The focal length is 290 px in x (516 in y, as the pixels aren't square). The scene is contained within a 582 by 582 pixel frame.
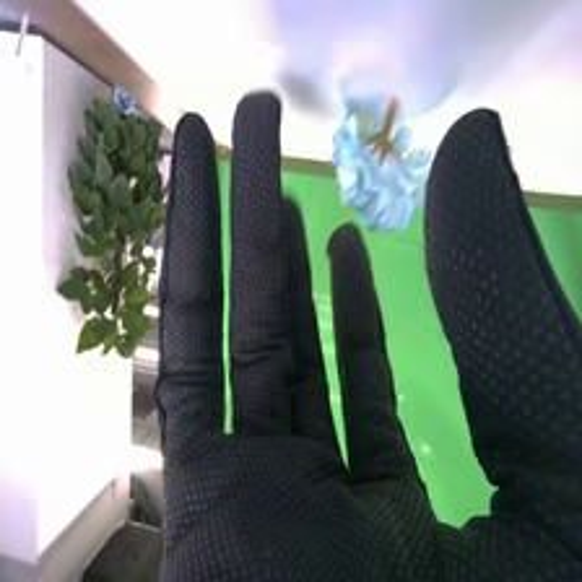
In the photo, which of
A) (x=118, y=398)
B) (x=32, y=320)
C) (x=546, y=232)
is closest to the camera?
(x=546, y=232)

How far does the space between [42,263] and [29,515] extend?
110.7cm

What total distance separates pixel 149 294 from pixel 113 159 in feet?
2.421

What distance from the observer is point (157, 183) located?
2.667m

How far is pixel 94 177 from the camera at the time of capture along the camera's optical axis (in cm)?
241.8

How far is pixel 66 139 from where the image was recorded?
2323mm

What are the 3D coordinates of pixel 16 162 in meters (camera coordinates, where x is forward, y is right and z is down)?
(2.094, -1.990, -0.512)

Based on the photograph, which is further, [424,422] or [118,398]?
[118,398]

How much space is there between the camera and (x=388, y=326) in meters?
1.013

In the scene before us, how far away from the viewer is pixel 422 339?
100.1cm

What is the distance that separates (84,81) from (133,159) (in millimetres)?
539

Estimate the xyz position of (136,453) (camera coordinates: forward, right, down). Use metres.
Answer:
(3.299, -1.781, 1.047)

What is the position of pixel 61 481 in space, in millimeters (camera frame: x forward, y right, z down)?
(2436, -1950, 910)

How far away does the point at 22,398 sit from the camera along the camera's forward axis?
7.219 ft

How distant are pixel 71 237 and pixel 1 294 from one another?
486 mm

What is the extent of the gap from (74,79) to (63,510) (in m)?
2.034

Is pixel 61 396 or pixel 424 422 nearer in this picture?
pixel 424 422

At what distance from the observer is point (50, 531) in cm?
237.1

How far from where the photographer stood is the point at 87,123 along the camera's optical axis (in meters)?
2.461

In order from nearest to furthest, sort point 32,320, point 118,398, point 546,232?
point 546,232 < point 32,320 < point 118,398

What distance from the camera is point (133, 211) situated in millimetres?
2529

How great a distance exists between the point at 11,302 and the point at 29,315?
132 millimetres
